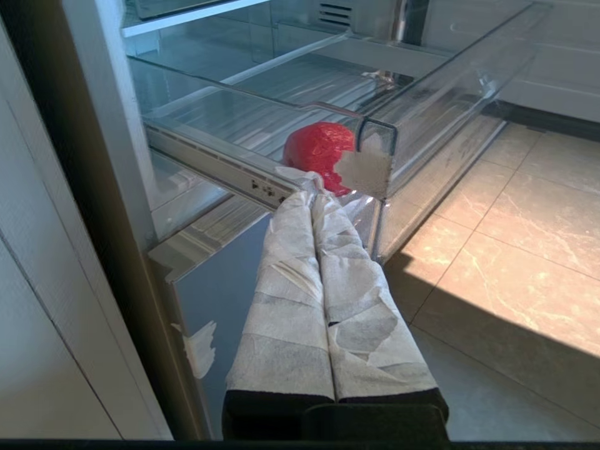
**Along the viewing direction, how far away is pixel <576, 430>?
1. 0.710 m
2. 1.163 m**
2

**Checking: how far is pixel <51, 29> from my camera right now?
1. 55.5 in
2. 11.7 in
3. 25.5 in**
2

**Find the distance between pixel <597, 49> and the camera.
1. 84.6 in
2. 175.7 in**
1

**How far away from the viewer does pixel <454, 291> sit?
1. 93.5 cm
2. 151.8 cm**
2

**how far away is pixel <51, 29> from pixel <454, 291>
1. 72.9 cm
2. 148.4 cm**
2

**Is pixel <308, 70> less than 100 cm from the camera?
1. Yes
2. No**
1

